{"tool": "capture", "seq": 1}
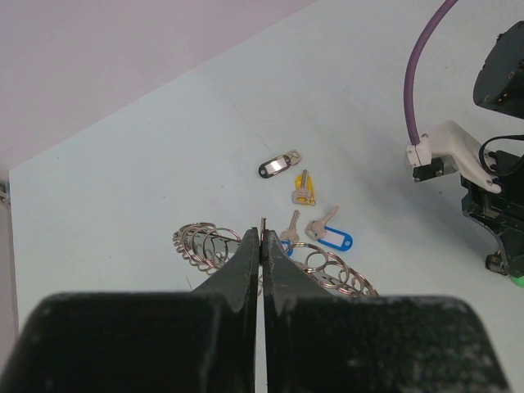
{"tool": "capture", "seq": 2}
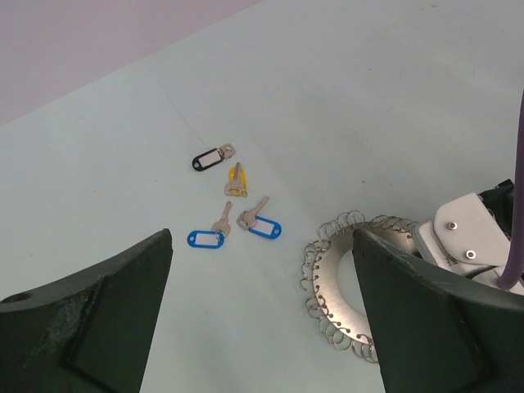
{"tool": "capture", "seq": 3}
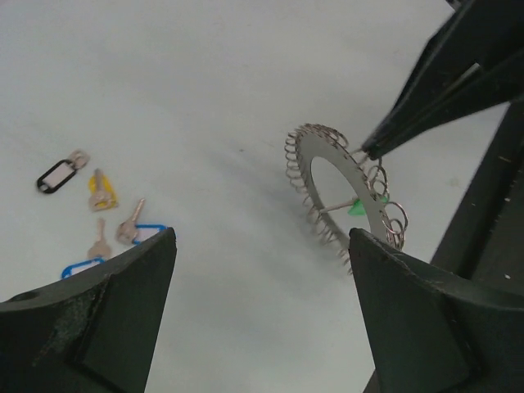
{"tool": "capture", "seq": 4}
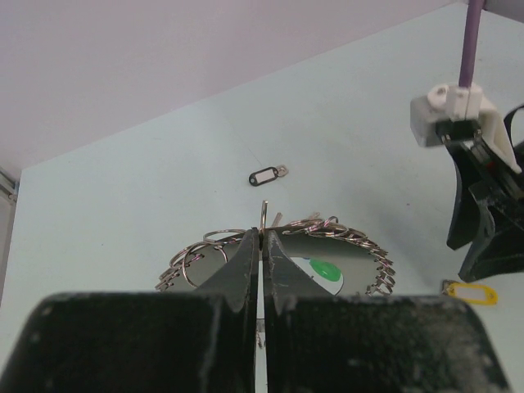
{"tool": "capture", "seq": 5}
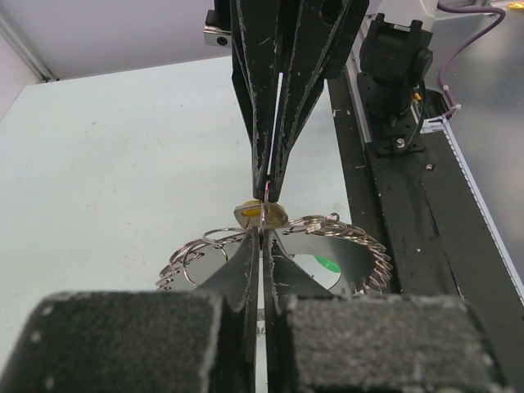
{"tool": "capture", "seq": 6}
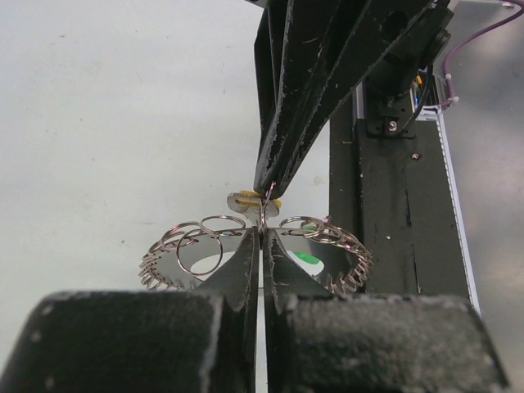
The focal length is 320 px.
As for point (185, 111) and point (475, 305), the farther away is point (185, 111).
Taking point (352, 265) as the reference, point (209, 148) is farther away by 251 millimetres.
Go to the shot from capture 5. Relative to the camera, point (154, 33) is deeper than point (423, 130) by 233 millimetres.
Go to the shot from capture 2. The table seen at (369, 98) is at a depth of 494 millimetres.
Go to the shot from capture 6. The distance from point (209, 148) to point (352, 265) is 304 millimetres.
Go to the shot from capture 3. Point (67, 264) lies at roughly 341 millimetres from the camera.
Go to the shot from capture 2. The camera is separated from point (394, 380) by 103 millimetres.
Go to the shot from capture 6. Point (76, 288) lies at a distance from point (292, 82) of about 362 millimetres.
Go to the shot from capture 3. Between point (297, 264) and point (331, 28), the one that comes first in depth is point (297, 264).
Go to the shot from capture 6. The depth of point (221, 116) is 475 millimetres.
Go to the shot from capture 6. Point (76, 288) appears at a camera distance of 359 millimetres.
